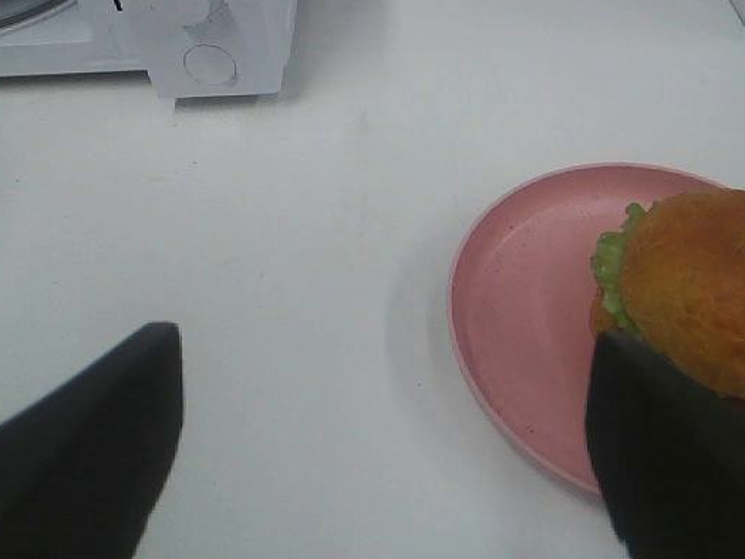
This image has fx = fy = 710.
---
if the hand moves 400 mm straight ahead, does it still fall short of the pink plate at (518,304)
No.
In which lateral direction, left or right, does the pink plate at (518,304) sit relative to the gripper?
Right.
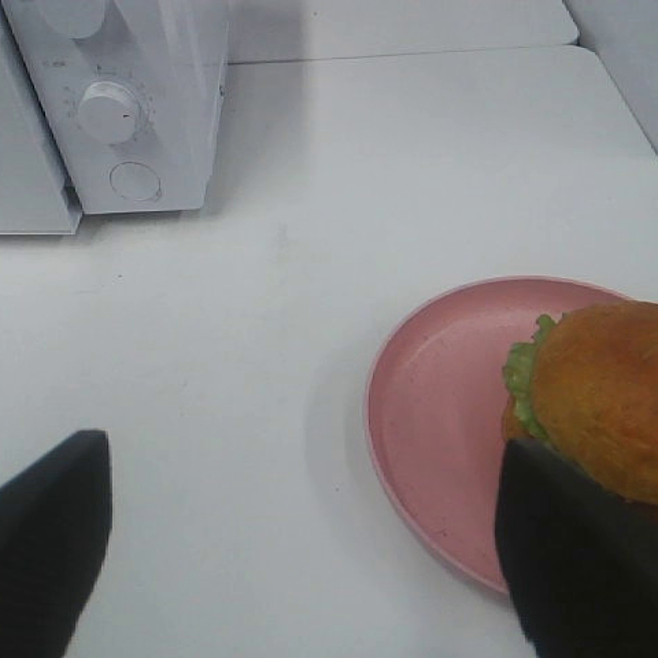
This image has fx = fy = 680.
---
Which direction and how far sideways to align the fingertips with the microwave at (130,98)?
Left: 107 mm.
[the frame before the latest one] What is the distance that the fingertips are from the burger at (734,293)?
About 224 mm.
